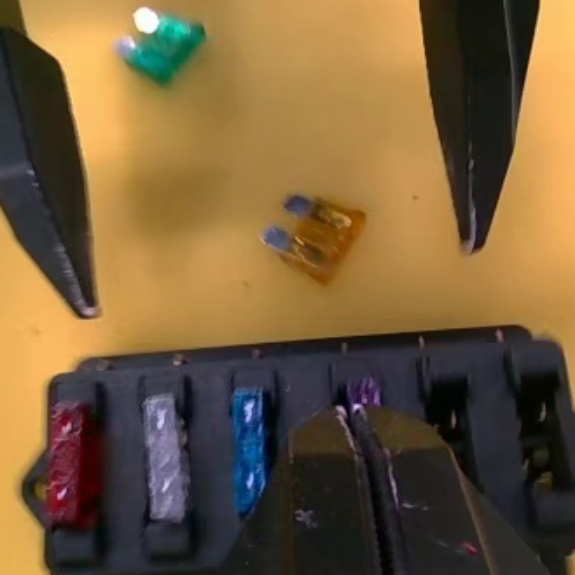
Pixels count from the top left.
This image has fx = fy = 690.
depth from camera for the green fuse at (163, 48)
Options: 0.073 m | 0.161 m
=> 0.161 m
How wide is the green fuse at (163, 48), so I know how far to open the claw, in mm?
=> 15 mm
